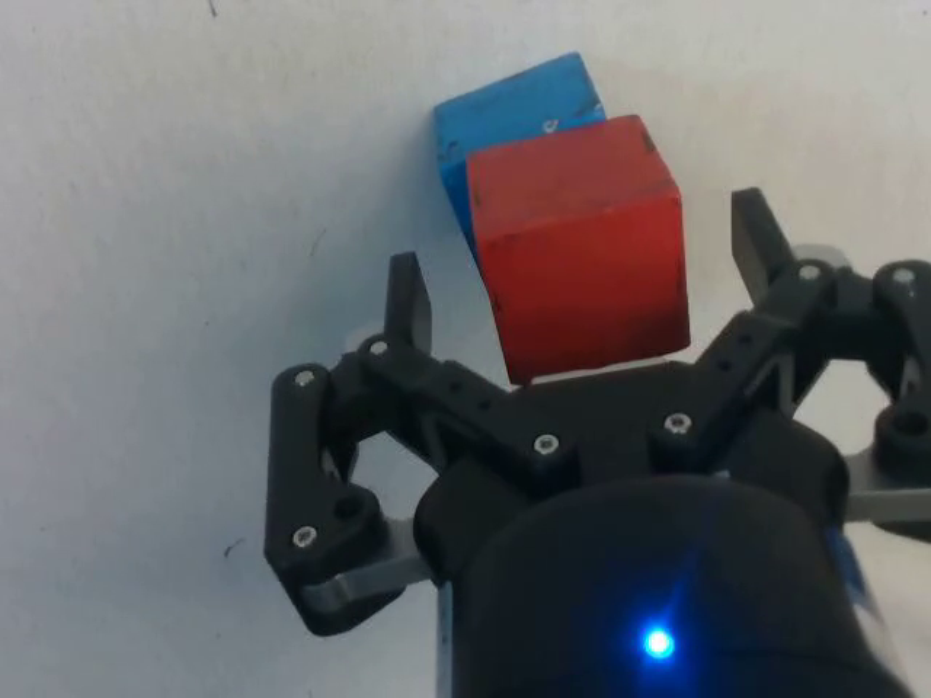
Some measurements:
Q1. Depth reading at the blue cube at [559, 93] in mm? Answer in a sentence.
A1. I'd estimate 262mm.

